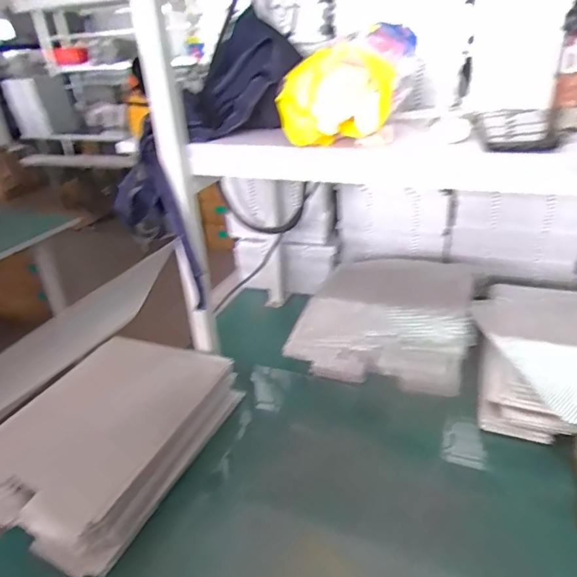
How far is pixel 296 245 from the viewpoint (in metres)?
1.065

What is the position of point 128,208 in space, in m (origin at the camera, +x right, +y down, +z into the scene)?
(-0.281, -0.141, 0.774)

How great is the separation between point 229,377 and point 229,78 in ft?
1.644

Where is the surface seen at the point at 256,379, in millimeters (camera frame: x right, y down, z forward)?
(-98, 273, 1326)

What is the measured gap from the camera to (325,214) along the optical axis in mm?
1026

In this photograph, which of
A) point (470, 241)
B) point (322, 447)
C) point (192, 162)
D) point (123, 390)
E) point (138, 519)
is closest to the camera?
point (138, 519)

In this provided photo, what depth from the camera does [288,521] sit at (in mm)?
903

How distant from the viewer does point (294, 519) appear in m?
0.905

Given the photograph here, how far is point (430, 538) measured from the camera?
0.942 meters

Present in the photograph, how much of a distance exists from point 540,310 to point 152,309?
0.781 m

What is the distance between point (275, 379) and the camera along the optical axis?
52.46 inches

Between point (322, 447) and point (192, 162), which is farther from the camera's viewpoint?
point (322, 447)

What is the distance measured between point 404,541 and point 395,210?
729 mm

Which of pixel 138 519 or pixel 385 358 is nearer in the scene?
pixel 138 519

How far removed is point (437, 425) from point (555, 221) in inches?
20.35

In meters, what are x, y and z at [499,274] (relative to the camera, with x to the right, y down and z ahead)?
(0.497, -0.033, 1.037)

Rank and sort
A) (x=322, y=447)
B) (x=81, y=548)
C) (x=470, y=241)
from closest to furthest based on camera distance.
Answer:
(x=81, y=548) < (x=322, y=447) < (x=470, y=241)

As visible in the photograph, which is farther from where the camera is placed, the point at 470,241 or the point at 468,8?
the point at 470,241

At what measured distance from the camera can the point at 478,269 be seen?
3.418ft

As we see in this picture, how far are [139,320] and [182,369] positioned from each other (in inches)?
7.02

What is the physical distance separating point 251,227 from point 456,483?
2.438 ft

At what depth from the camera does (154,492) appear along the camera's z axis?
626mm

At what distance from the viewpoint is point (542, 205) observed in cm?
95.9
